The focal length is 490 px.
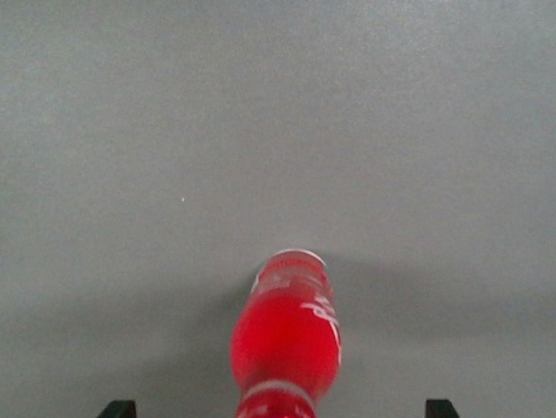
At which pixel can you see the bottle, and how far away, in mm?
(283, 361), 180 mm

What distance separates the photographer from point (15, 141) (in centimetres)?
32.2

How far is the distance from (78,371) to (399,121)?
0.902 ft

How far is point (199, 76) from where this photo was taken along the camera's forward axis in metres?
0.313

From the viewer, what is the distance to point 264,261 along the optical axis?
0.325m

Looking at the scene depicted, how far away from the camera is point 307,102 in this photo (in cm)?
31.2

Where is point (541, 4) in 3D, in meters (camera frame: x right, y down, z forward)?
(0.163, -0.127, 0.300)

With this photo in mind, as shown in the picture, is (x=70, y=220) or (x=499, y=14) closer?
(x=499, y=14)

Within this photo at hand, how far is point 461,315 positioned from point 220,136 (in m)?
0.201

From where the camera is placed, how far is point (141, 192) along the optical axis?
0.323 meters

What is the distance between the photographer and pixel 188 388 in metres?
0.338

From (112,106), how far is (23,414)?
0.737 ft

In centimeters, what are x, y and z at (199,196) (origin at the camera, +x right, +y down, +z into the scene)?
(-5.0, -0.8, 32.2)

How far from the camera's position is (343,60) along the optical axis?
0.308 metres

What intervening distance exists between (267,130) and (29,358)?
8.90 inches

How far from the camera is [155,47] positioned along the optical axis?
0.312m

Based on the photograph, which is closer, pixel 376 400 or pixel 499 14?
pixel 499 14
